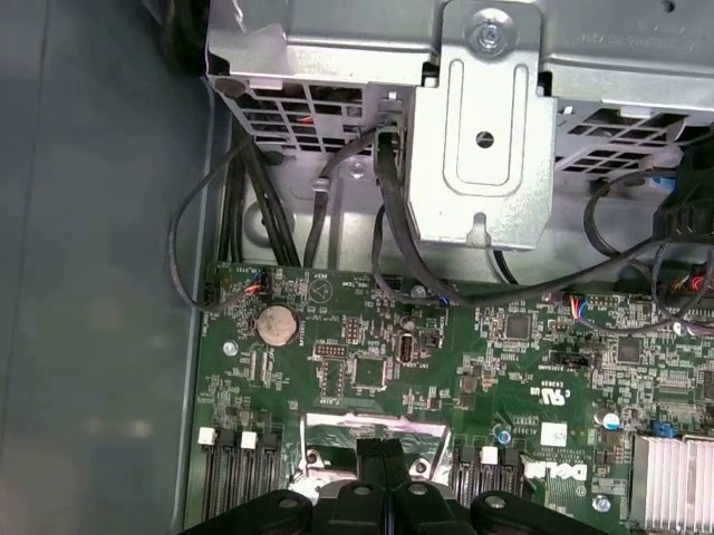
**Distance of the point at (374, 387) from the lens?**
22.6 centimeters

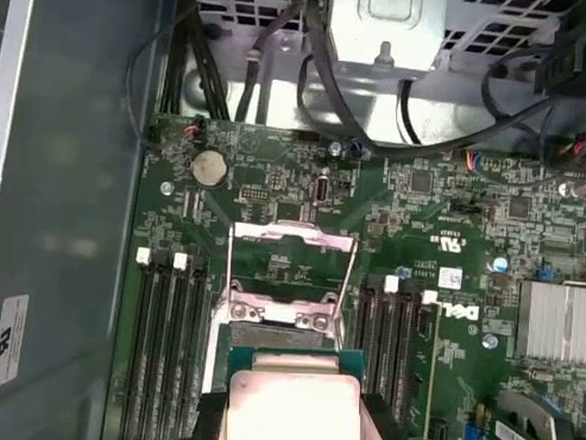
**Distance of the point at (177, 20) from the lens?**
26.2 centimeters

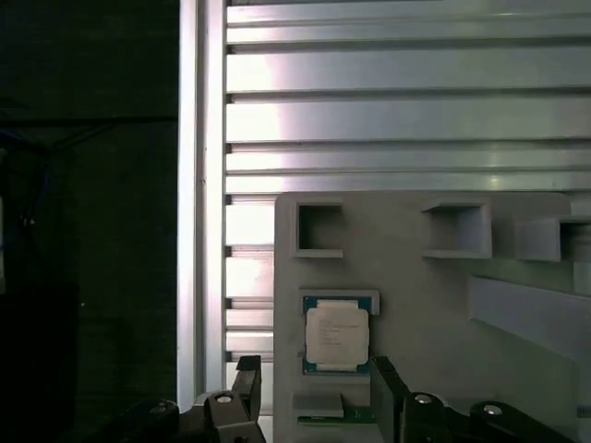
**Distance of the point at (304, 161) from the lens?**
28.3 centimeters

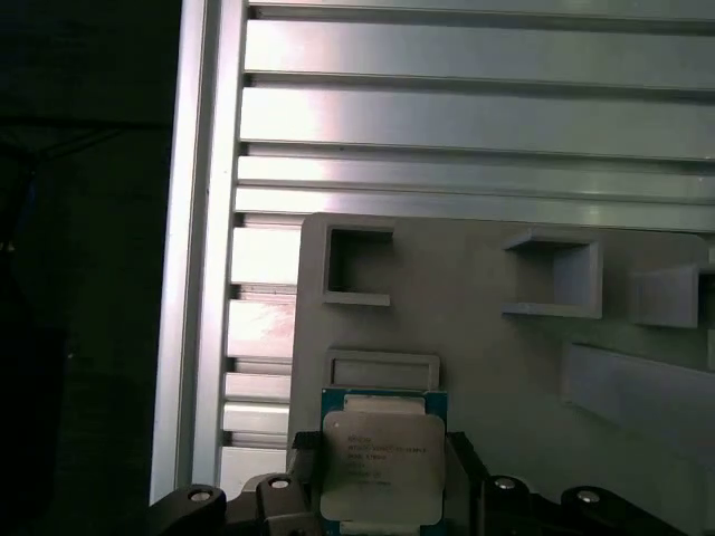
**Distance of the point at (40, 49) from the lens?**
112.0 centimeters

